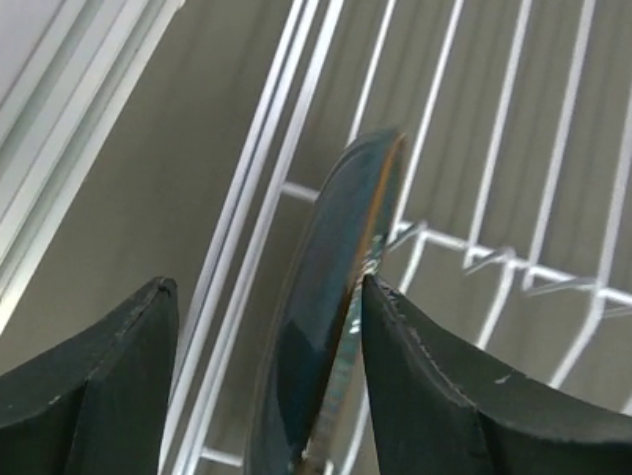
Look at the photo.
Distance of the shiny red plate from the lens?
This image doesn't seem to have a shiny red plate in it.

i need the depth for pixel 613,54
12.2 inches

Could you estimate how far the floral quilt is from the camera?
I'd need a view that shows the floral quilt, and this one doesn't.

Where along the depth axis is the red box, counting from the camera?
I don't see a red box.

